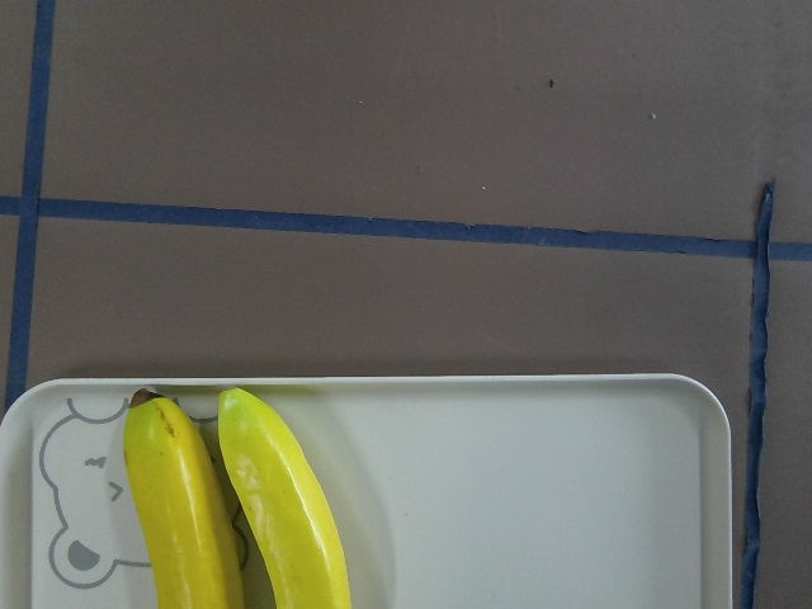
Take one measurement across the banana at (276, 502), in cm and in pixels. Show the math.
True size ≈ 3.8 cm
Edge pixels: (245, 514), (320, 487)
Size in pixels = √((320 − 245)² + (514 − 487)²) = 80 px
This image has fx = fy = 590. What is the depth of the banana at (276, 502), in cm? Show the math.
Depth = focal length × true size ÷ size in pixels = 590 × 3.8 ÷ 80 = 28.0 cm
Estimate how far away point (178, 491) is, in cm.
28.2
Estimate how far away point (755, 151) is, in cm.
33.3
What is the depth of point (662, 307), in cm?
32.9
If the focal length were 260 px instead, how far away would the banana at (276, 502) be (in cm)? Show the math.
Depth = focal length × true size ÷ size in pixels = 260 × 3.8 ÷ 80 = 12.3 cm
